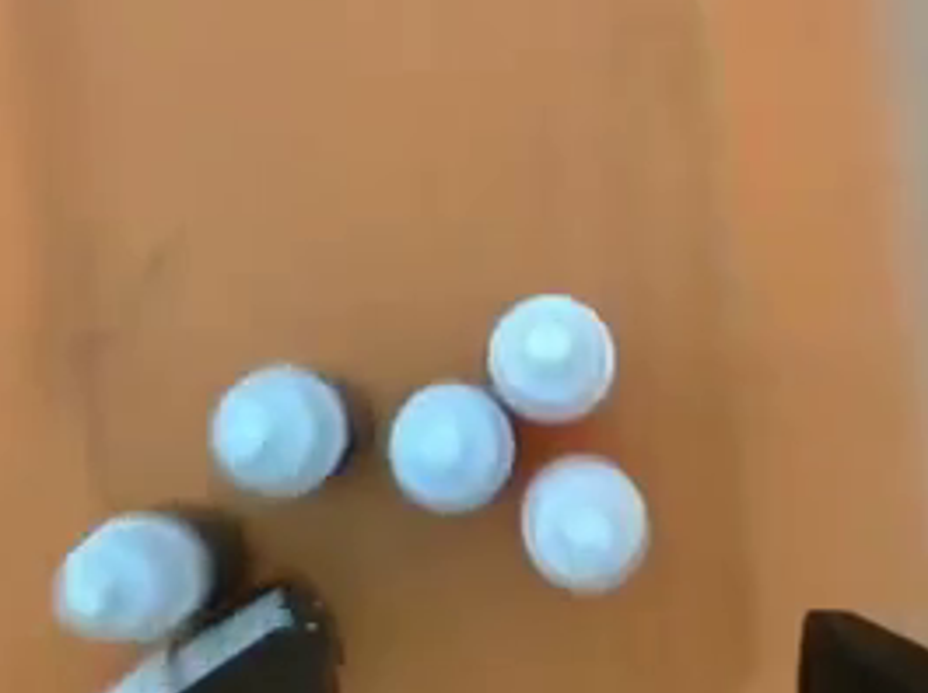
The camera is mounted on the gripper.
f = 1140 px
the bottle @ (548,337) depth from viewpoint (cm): 16.6
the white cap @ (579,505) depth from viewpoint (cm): 16.8
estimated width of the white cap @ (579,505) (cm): 1.8
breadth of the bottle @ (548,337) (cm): 1.9
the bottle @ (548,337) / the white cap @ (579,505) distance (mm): 25
